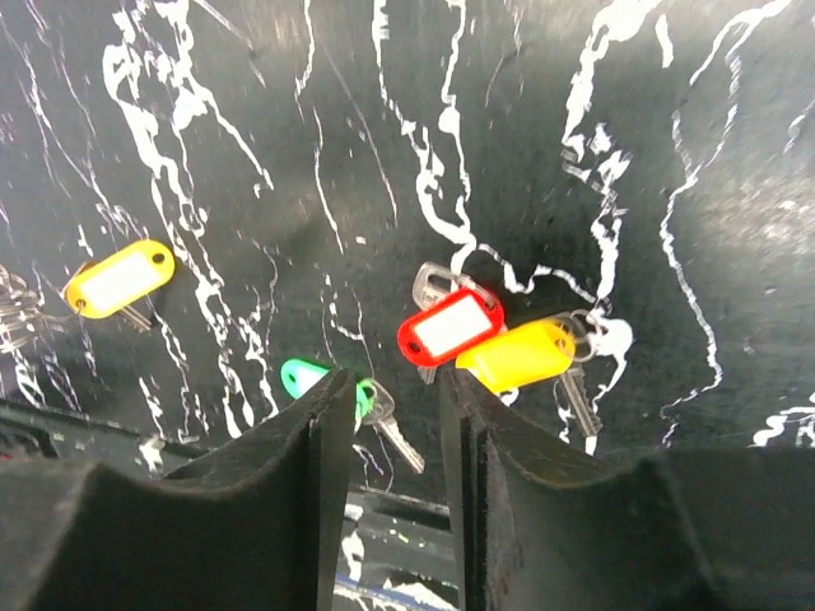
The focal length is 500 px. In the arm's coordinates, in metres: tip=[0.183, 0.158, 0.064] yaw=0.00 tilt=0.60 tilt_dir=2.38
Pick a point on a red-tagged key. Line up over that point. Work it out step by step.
Red-tagged key: at (450, 325)
Going straight down, the gripper lands at: (441, 301)
Offset right in the image ≈ 0.004 m
Offset up in the image ≈ -0.009 m
Image right, in the arm's axes = (cos(yaw), sin(yaw)) = (cos(0.00), sin(0.00)) = (1.000, 0.000)
Image up, in the arm's axes = (-sin(yaw), cos(yaw)) = (0.000, 1.000)
Move = offset right * image right + offset up * image up = 0.004 * (1.000, 0.000) + (-0.009) * (0.000, 1.000) = (0.004, -0.009) m
Goal = tip + move = (0.183, 0.158) + (0.004, -0.009) = (0.187, 0.149) m
Length of the move = sqrt(0.004^2 + (-0.009)^2) = 0.010 m
Already lined up (within 0.02 m)? 0.010 < 0.02, so yes
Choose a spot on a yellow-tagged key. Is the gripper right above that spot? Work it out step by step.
Yellow-tagged key: at (516, 354)
Going straight down, the gripper lands at: (441, 301)
Offset right in the image ≈ 0.030 m
Offset up in the image ≈ -0.014 m
Image right, in the arm's axes = (cos(yaw), sin(yaw)) = (cos(0.00), sin(0.00)) = (1.000, 0.000)
Image up, in the arm's axes = (-sin(yaw), cos(yaw)) = (0.000, 1.000)
Move = offset right * image right + offset up * image up = 0.030 * (1.000, 0.000) + (-0.014) * (0.000, 1.000) = (0.030, -0.014) m
Goal = tip + move = (0.183, 0.158) + (0.030, -0.014) = (0.213, 0.144) m
Length of the move = sqrt(0.030^2 + (-0.014)^2) = 0.033 m
Lined up (within 0.02 m)? 0.033 >= 0.02, so no
